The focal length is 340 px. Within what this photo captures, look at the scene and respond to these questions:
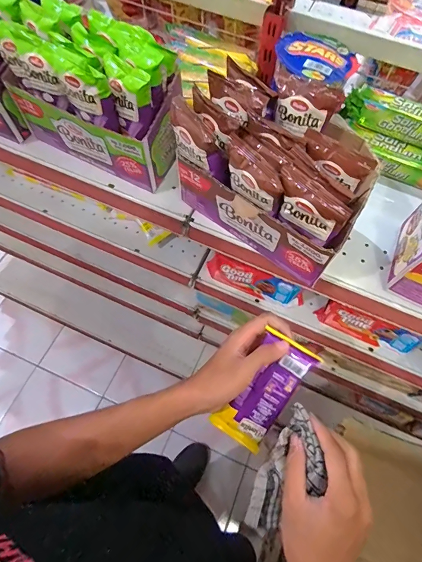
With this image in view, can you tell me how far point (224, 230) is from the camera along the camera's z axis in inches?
17.57

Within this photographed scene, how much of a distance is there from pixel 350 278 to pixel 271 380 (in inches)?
6.23

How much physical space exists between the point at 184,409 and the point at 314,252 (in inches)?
8.82

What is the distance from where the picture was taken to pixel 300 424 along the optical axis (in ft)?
1.274

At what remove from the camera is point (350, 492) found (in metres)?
0.337

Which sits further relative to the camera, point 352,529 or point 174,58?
point 174,58

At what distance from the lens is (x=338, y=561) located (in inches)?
12.69

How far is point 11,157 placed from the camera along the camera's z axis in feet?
1.719

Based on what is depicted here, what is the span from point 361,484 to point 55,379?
136.6 cm

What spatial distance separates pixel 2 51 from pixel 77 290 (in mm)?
1049

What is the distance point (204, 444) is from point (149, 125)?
4.046ft

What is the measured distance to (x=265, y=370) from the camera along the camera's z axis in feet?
1.352

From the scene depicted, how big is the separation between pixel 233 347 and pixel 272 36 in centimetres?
43.0

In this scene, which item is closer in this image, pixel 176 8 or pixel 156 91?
pixel 156 91

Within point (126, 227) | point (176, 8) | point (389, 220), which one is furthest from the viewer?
point (126, 227)

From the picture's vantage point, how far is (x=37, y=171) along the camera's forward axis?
53.2 centimetres

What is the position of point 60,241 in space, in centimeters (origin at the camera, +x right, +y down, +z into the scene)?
(-38.0, -10.5, 89.5)

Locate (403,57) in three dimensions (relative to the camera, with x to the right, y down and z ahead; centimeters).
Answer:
(26.9, -31.2, 43.0)

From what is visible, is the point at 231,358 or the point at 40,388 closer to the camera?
the point at 231,358

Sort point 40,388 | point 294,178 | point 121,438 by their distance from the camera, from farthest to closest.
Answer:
point 40,388
point 121,438
point 294,178

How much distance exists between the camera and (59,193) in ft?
2.279

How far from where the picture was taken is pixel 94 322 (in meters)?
1.333

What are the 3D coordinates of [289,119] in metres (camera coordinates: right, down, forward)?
(0.085, -0.174, 0.347)
